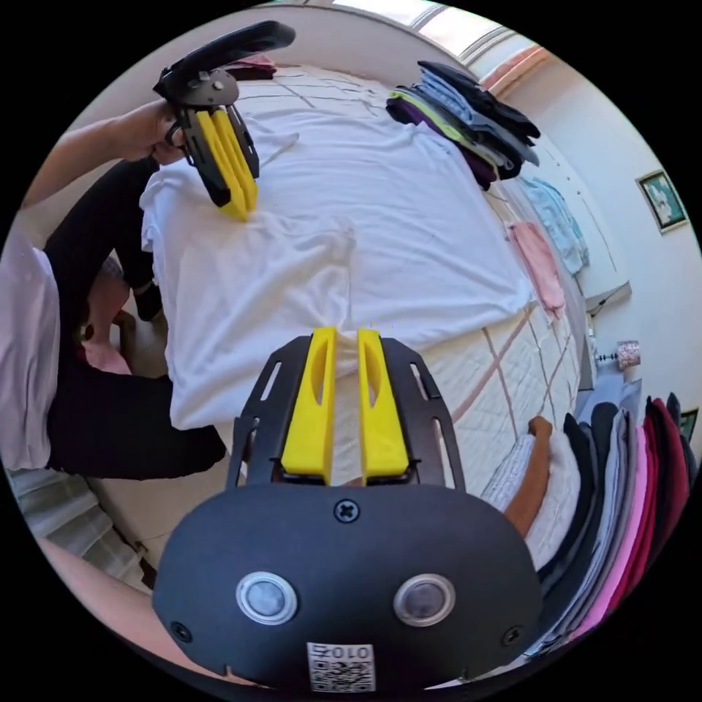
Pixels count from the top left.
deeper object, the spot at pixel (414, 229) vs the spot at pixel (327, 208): the spot at pixel (414, 229)
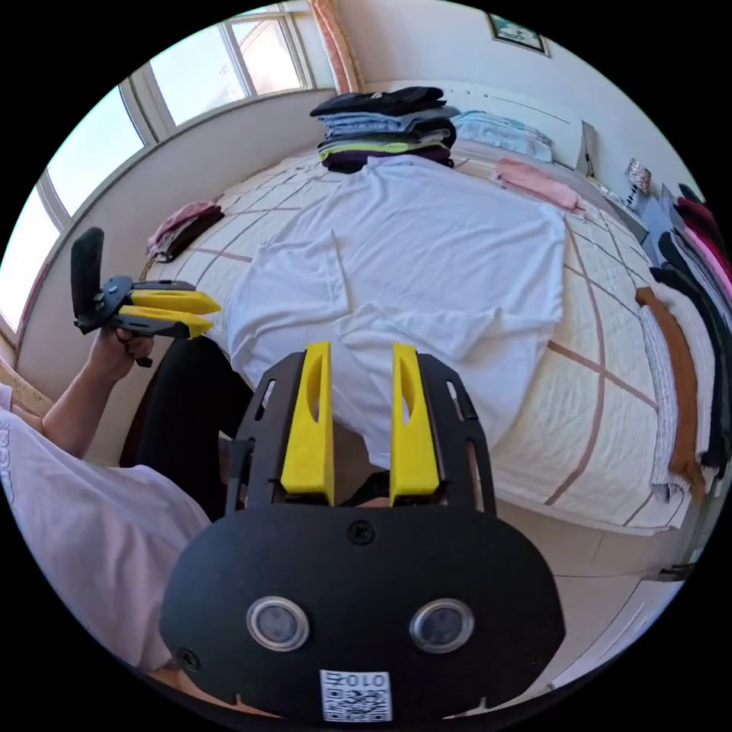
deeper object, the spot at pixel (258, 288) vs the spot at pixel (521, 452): the spot at pixel (258, 288)
